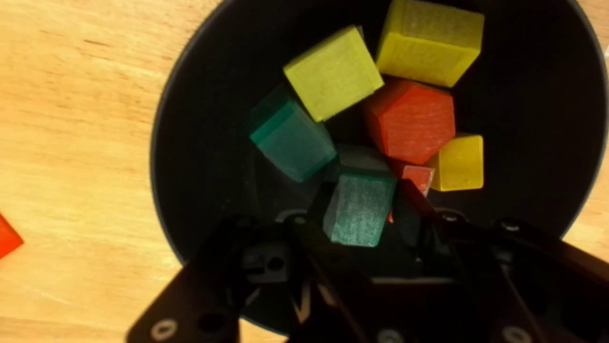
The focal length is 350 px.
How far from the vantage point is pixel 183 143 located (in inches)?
5.35

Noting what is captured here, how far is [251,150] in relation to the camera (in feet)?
0.60

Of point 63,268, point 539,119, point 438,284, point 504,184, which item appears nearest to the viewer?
point 438,284

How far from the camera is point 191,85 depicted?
0.398ft

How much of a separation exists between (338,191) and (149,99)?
105 millimetres

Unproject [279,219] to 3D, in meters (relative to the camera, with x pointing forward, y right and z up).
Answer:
(0.202, -0.015, -0.027)

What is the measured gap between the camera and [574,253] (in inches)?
4.20

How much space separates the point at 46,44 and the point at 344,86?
13.8 centimetres

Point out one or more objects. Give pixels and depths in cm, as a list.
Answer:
- green block [363, 209]: 16.6 cm

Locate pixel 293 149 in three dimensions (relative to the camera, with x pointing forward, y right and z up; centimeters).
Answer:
(15.2, -0.5, 1.1)

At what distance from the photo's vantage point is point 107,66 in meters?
0.17

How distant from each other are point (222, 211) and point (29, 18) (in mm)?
121

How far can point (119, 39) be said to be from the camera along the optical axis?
0.16 meters

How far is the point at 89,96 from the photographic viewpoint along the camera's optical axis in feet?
0.57

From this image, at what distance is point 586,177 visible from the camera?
0.14 meters

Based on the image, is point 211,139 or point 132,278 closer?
point 211,139

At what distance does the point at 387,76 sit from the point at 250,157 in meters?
0.08

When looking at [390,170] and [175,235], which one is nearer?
[175,235]
